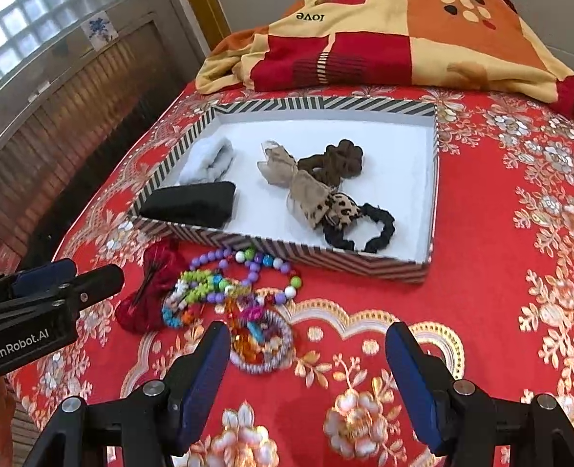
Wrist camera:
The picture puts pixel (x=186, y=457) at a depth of 19cm.
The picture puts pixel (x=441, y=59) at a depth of 35cm.
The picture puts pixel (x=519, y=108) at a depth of 32cm.
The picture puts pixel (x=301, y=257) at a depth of 25cm.
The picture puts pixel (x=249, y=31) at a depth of 52cm.
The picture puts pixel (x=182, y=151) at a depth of 40cm.
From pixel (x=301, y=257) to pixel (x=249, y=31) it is 52cm.
